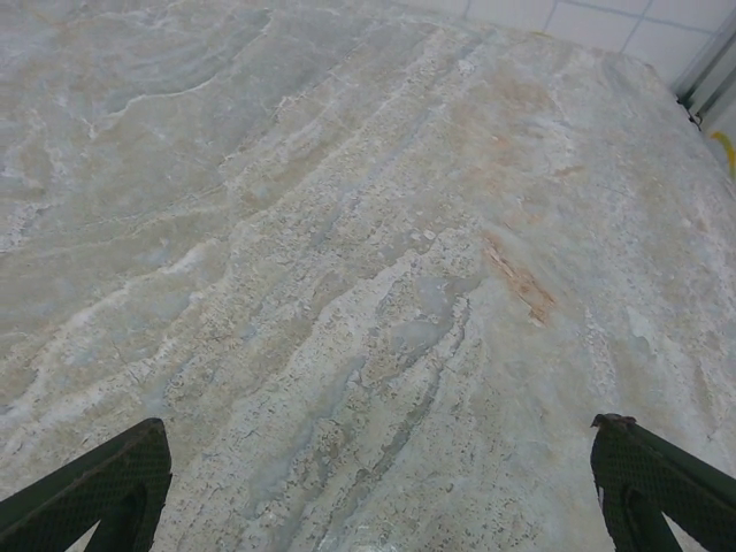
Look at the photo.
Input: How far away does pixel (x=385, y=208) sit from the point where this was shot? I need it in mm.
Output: Approximately 232 mm.
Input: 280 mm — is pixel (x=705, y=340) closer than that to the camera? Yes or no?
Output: Yes.
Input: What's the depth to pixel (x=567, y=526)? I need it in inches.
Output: Approximately 6.1 in.
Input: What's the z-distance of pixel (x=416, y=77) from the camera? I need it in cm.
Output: Approximately 31.9 cm.
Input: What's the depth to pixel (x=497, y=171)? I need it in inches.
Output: Approximately 10.6 in.
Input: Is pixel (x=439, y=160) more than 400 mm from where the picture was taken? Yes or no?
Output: No.
